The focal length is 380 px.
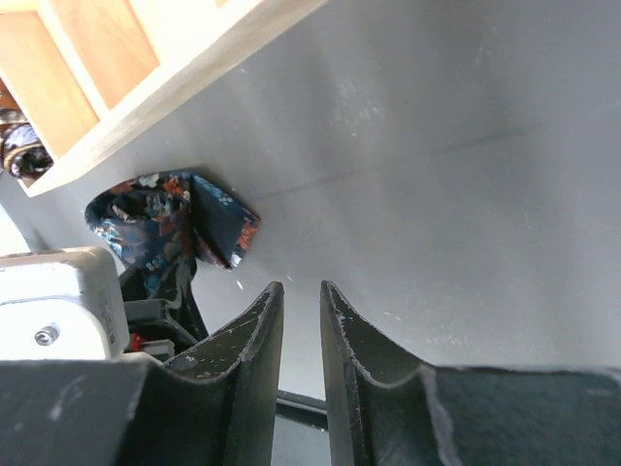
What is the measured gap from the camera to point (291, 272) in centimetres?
26.3

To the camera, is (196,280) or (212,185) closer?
(212,185)

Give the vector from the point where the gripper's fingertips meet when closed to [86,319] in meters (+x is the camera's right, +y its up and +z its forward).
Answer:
(-0.063, -0.005, -0.036)

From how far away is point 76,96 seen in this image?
29.7 cm

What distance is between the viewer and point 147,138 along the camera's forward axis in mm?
288

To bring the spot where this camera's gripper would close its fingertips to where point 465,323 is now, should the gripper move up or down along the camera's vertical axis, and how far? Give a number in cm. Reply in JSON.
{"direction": "down", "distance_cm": 2.6}

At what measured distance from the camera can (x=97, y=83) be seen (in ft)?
0.678

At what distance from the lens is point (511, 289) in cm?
17.4

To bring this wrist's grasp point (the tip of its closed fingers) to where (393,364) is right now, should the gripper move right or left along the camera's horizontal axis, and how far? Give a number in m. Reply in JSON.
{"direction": "right", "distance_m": 0.020}

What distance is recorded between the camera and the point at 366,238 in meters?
0.210

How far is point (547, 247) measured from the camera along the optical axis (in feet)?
0.510

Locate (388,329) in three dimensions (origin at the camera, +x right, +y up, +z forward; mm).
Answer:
(48, -58, 235)

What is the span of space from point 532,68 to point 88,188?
408mm

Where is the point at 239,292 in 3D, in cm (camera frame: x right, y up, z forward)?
(-6.0, -4.7, 31.8)

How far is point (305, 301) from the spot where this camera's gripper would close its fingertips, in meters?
0.124

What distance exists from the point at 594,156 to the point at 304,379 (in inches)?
10.46

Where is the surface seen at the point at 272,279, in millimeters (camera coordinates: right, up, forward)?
(-28, -32, 281)

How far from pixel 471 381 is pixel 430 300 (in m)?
0.181

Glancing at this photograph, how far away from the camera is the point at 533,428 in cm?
3.0

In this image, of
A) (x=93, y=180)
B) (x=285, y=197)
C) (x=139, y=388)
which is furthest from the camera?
(x=93, y=180)

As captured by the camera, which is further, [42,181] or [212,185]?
[42,181]

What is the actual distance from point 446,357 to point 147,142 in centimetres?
25.7

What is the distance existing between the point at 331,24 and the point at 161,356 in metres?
0.161

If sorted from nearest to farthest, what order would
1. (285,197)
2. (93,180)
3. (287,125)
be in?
(287,125) → (285,197) → (93,180)

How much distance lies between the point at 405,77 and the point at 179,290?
0.171 meters

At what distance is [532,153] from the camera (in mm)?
143

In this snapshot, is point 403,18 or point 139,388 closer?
point 139,388
